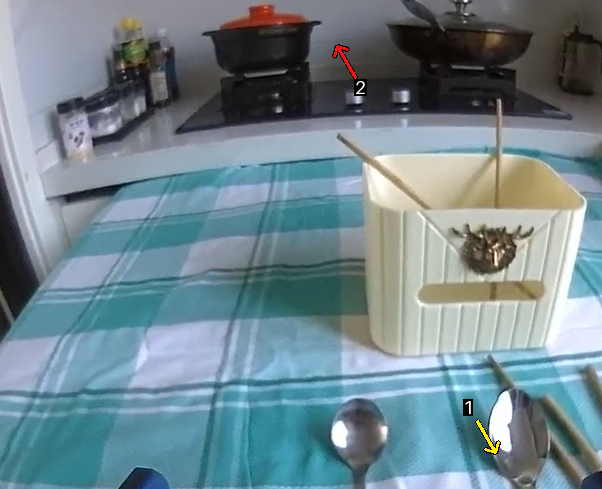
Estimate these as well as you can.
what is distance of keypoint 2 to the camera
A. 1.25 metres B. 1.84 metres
A
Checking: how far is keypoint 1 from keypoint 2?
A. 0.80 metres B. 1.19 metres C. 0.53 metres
B
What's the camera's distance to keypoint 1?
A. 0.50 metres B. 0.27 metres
B
